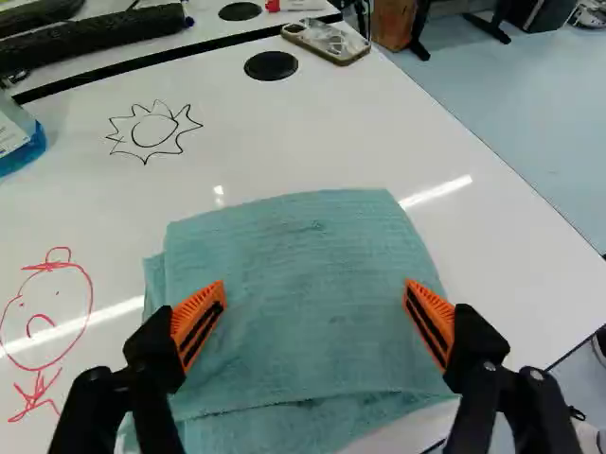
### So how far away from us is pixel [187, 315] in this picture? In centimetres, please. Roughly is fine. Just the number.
13

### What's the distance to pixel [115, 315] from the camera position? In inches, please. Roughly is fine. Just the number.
8

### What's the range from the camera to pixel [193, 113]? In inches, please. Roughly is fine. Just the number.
13

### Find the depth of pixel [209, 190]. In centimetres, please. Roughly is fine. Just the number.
26

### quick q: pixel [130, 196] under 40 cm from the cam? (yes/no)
yes

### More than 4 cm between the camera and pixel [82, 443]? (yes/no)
yes

